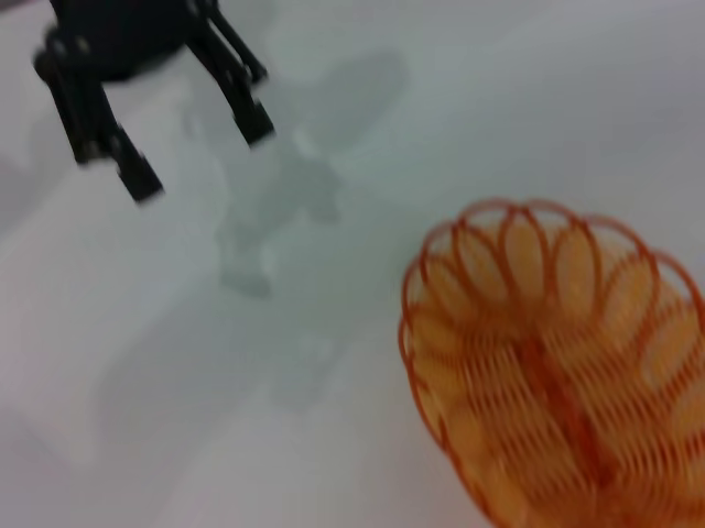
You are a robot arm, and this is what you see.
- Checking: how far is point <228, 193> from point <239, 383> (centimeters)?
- The distance from point <228, 193> to point <239, 383> is 14.3cm.
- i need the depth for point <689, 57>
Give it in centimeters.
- The z-distance from the camera to point <689, 57> is 47.0cm.
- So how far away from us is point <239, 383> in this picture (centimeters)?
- The camera sees point <239, 383> at a depth of 36.3cm.
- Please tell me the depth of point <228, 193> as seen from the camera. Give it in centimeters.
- Measured from the camera, point <228, 193> is 44.7cm away.
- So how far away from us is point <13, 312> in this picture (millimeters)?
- The range from the camera to point <13, 312> is 409mm.
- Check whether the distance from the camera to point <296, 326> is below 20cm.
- No.
